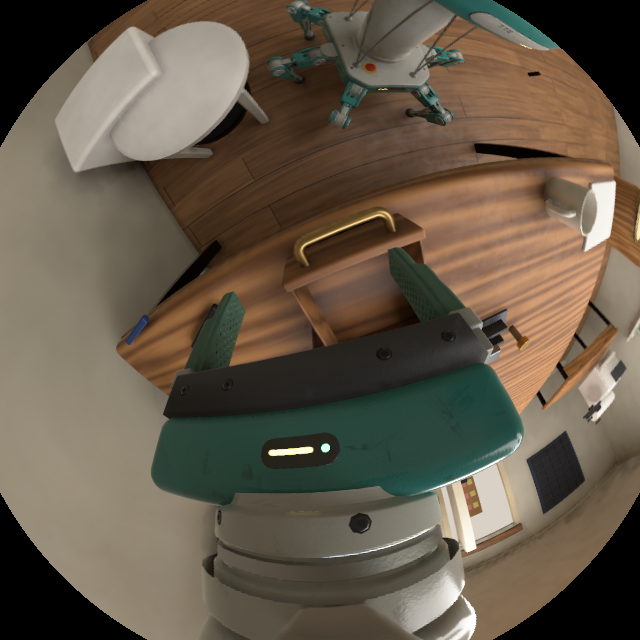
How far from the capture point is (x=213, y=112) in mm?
293

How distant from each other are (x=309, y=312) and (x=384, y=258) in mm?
125

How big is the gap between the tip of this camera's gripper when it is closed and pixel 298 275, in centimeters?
7.3

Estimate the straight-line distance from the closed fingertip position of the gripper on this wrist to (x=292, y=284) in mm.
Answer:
75

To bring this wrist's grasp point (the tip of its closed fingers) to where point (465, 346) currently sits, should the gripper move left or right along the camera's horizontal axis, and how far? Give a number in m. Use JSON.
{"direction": "right", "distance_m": 0.048}

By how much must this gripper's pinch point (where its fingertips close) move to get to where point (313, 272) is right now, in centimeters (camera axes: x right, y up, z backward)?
(0.0, 2.0, -6.5)

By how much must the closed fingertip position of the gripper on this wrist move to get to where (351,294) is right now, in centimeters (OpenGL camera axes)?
(5.2, 1.0, -16.4)

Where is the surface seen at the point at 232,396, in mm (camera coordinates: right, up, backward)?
(-27, -24, -62)

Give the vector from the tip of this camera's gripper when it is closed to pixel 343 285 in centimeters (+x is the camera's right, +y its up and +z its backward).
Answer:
(3.9, 2.1, -15.3)

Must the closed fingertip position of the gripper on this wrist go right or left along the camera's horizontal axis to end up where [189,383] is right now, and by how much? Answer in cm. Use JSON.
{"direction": "left", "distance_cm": 4.3}

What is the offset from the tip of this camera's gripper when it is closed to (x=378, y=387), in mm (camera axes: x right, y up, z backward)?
(21, -44, 98)

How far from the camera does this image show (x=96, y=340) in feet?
1.24

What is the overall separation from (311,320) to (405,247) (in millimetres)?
155

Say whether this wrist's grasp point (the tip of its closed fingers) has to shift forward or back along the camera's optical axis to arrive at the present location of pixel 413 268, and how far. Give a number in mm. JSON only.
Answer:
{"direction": "back", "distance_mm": 40}

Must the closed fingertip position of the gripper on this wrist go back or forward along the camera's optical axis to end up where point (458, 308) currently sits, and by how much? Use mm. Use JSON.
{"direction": "back", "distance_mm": 70}

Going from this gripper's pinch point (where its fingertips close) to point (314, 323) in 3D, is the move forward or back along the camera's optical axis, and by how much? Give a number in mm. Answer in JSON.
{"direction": "forward", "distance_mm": 117}

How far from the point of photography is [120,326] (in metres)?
0.47

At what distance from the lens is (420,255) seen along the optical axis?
217 millimetres

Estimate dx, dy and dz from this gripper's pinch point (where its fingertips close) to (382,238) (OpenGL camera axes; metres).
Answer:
(0.069, 0.055, -0.054)

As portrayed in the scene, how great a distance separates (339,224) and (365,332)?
208 mm
